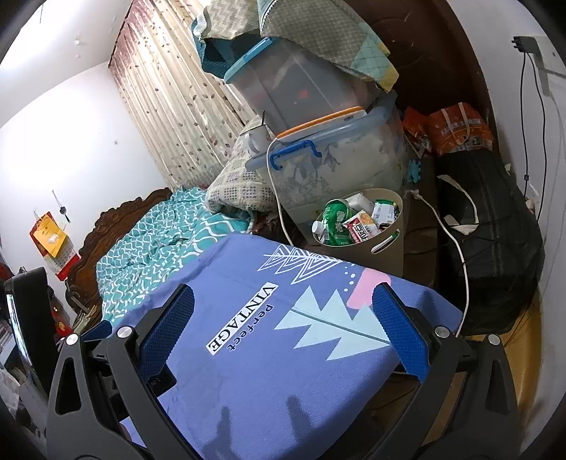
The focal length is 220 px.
**Compute the norm of the vector from the spot at (185, 131) to the spot at (401, 73). Measure in millimeters. No need to be exact. Format: JSON**
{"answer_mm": 1723}

**What is the distance between the camera and the spot at (274, 272)? Measure in millimeters. No need to be exact. Format: JSON**
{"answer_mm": 426}

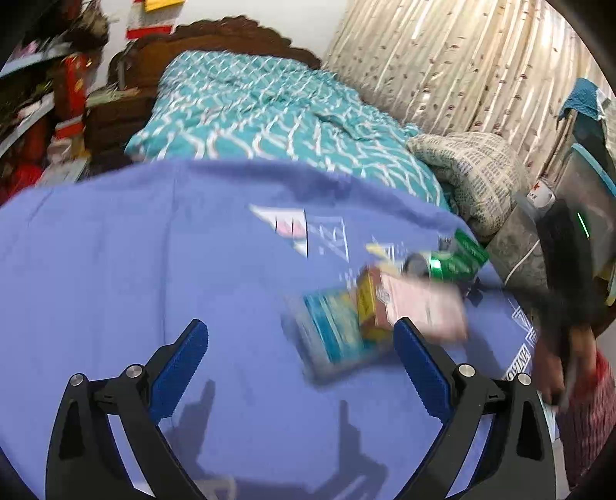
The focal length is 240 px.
**Compute the norm of the vector from the spot at (260, 213) to the spot at (183, 297). Measure in millimeters. No need to be exact. Format: JSON**
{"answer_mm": 163}

**What is the distance between the camera and the spot at (183, 297)? Measure in millimeters. No need to be exact. Format: JSON**
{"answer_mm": 191}

